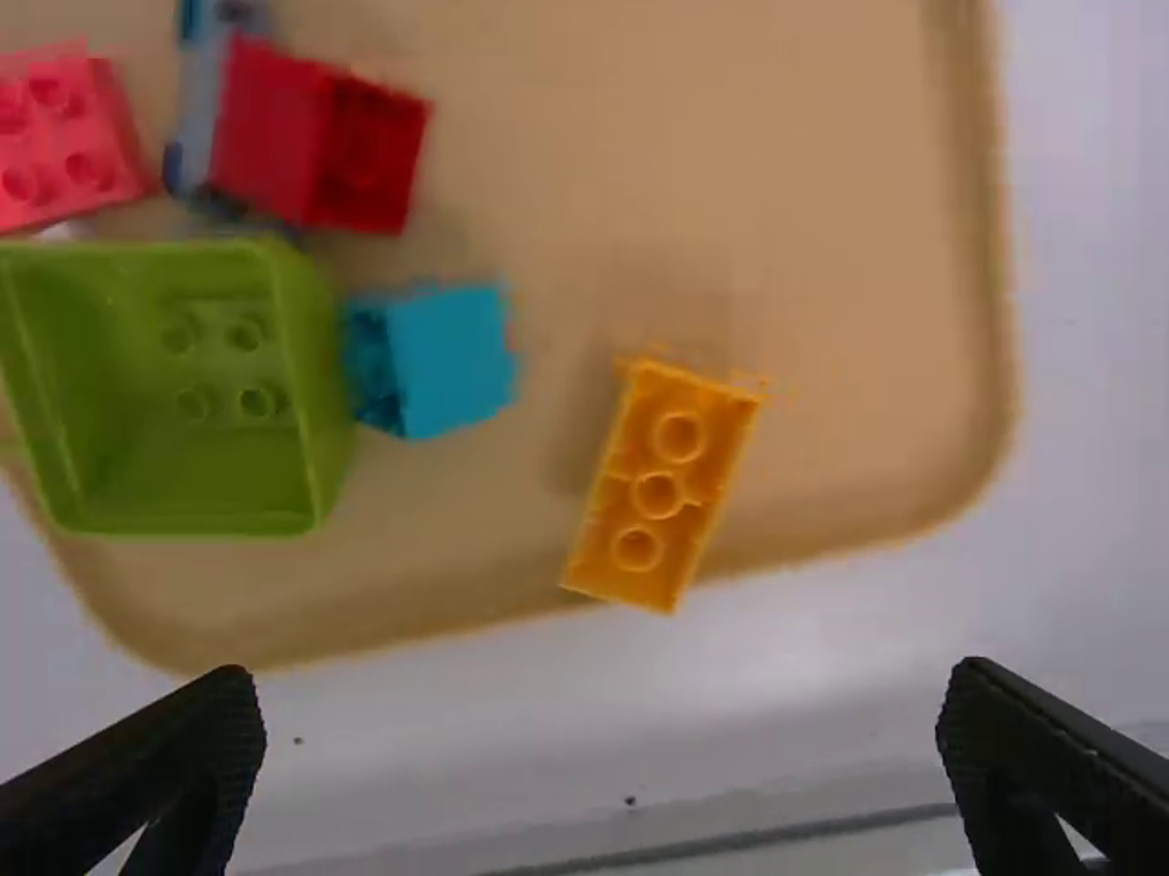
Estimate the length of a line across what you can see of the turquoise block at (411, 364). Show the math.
Actual size ≈ 4.0 cm
Opposite edges: (346, 373), (512, 351)
Size in pixels = √((512 - 346)² + (373 - 351)²) = 167 px
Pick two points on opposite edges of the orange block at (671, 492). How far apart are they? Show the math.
Actual size ≈ 3.2 cm
Opposite edges: (596, 470), (720, 507)
Size in pixels = √((720 - 596)² + (507 - 470)²) = 129 px
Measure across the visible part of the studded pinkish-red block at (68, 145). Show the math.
Actual size ≈ 3.8 cm
Opposite edges: (53, 45), (79, 215)
Size in pixels = √((79 - 53)² + (215 - 45)²) = 172 px
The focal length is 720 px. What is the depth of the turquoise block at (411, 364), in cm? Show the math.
Depth = focal length · actual size / size in pixels = 720 · 4.0 / 167 = 17.2 cm
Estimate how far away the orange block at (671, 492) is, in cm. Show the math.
Depth = focal length · actual size / size in pixels = 720 · 3.2 / 129 = 17.9 cm
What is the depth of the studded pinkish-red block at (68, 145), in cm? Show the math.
Depth = focal length · actual size / size in pixels = 720 · 3.8 / 172 = 15.9 cm
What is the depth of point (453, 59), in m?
0.165
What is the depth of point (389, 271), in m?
0.184
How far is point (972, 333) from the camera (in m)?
0.182
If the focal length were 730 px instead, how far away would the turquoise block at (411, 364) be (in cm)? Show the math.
Depth = focal length · actual size / size in pixels = 730 · 4.0 / 167 = 17.5 cm
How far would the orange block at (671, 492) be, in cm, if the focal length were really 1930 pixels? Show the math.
Depth = focal length · actual size / size in pixels = 1930 · 3.2 / 129 = 47.9 cm
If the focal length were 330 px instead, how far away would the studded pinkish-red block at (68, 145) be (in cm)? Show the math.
Depth = focal length · actual size / size in pixels = 330 · 3.8 / 172 = 7.3 cm
